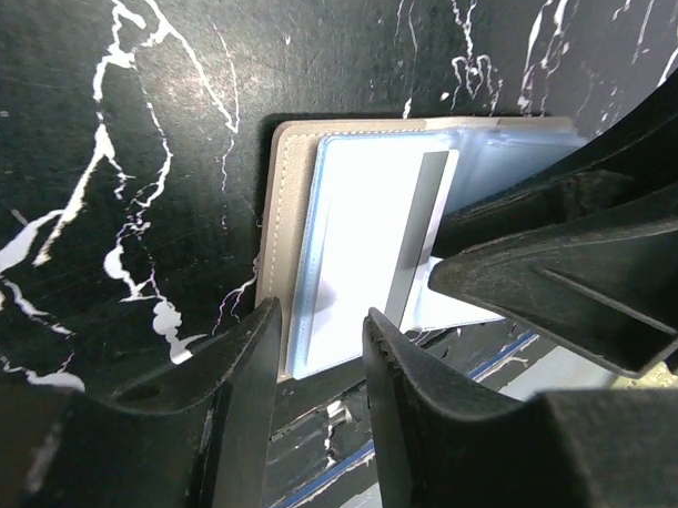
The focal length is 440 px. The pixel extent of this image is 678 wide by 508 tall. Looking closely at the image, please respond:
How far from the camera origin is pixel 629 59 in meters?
0.22

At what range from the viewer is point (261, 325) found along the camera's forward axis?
4.53 inches

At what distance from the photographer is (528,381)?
0.42 meters

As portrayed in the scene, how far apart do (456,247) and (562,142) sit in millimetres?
70

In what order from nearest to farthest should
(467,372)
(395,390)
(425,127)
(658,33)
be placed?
(395,390), (425,127), (658,33), (467,372)

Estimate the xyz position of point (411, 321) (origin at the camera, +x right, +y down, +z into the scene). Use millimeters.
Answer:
(32, 30, 198)

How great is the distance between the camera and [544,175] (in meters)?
0.17

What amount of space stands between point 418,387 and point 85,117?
3.47 inches

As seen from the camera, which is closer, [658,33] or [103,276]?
[103,276]

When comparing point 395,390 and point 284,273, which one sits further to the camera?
point 284,273

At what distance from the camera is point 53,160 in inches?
3.62

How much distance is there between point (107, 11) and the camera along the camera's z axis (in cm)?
8.5

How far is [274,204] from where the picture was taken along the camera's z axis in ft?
0.42

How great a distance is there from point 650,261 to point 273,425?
0.16 meters

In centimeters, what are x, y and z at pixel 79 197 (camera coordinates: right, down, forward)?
(-6.1, -1.3, 9.9)

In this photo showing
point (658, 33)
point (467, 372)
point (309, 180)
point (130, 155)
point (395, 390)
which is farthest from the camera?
point (467, 372)

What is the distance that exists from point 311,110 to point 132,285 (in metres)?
0.07

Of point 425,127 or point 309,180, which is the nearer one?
point 309,180

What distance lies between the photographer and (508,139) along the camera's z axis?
6.86 inches

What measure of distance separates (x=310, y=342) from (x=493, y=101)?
0.12 m

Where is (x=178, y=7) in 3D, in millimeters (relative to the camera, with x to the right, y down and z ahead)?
(-35, -53, 92)

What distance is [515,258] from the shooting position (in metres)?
0.15
